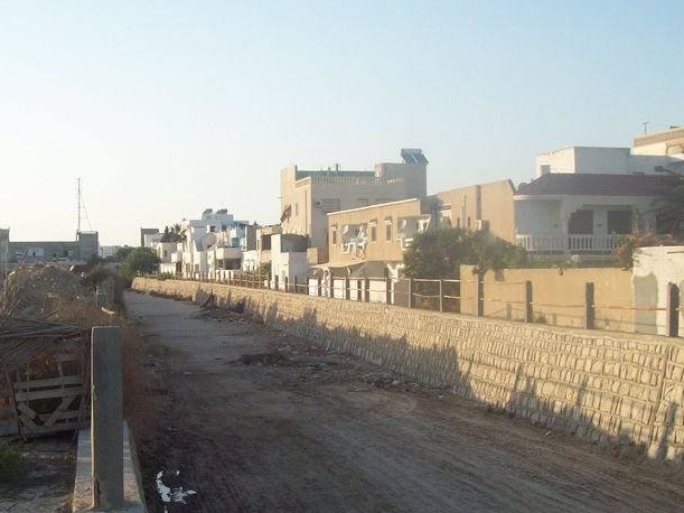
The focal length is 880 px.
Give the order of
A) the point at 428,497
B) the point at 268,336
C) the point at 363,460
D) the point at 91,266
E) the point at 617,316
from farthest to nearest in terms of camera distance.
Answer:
the point at 91,266 → the point at 268,336 → the point at 617,316 → the point at 363,460 → the point at 428,497

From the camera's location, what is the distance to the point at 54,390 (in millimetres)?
11182

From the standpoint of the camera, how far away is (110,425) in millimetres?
6919

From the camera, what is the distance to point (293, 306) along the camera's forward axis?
3672cm

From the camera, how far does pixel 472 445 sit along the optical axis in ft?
42.6

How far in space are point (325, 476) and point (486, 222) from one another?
25951mm

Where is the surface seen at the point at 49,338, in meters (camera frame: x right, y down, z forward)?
(-3.83, 1.08, 11.17)

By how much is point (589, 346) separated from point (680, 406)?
2579 millimetres

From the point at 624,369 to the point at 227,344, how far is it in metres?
21.6

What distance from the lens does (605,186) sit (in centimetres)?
3516

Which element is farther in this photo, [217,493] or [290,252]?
[290,252]

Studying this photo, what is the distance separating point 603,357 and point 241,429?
590 centimetres

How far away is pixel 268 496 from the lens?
989 centimetres

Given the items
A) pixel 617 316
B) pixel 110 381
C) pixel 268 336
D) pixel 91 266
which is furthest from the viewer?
pixel 91 266

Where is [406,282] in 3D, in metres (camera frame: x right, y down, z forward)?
(1.75, 0.72, 24.05)

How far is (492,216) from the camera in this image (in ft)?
117

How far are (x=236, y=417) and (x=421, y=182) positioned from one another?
53783 millimetres

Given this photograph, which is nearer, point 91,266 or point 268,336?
point 268,336

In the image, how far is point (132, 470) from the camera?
8643 millimetres

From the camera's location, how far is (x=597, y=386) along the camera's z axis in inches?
531

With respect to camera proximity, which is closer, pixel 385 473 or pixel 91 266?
pixel 385 473

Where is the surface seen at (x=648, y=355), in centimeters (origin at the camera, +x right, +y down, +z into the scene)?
(419, 137, 1240)

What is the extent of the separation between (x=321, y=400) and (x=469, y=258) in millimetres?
12448
